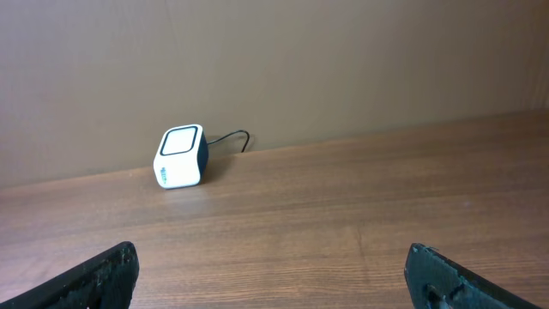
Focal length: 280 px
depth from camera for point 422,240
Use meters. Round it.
I'd say 0.32 meters.
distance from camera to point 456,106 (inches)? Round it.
I'd estimate 23 inches.
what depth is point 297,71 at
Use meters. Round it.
It's 0.58 meters away.
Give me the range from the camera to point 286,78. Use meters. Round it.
Maybe 0.58 meters.
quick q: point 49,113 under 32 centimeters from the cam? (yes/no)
No.
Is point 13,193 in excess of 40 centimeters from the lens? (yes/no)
Yes.
